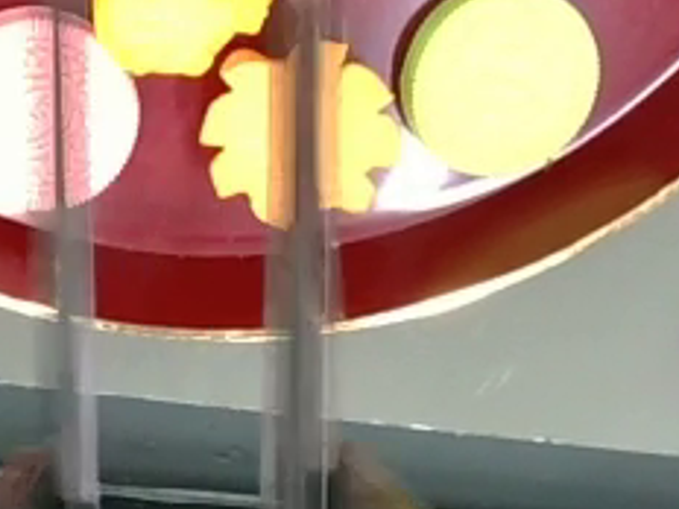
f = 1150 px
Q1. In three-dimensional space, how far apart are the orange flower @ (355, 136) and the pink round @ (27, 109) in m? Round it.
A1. ~0.07 meters

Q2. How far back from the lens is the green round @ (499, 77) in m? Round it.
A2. ~0.26 meters

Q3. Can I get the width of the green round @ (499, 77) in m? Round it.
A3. ~0.04 meters

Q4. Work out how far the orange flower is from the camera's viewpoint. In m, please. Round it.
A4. ~0.25 meters

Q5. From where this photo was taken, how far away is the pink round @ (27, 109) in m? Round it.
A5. ~0.25 meters

